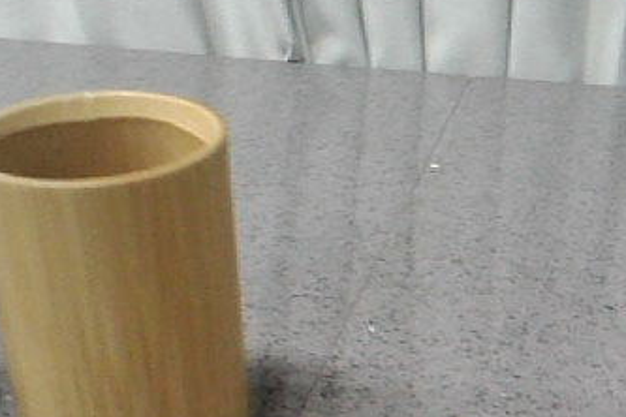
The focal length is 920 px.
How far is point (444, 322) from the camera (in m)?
0.44
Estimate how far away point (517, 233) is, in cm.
52.1
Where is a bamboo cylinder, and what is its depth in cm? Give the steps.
Pixel: (100, 190)
Edge pixels: (0, 330), (238, 275)
Size in the image = √((238 - 0)² + (330 - 275)²) = 244 px
True size ≈ 7.6 cm
Distance = focal length · true size / size in the image = 920 · 7.6 / 244 = 28.7 cm
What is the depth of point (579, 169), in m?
0.60
